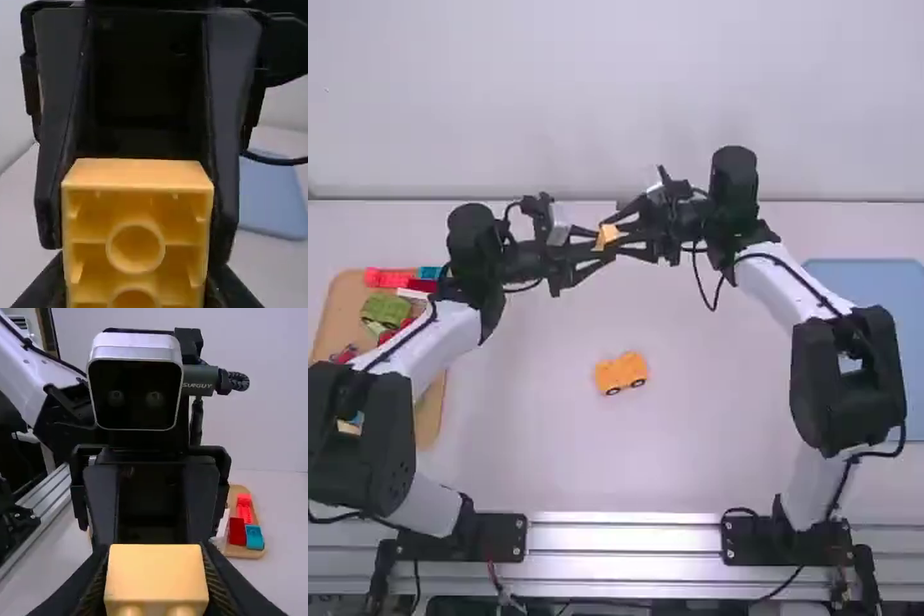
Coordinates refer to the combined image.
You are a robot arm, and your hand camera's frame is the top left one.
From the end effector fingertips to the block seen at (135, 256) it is 2 centimetres.
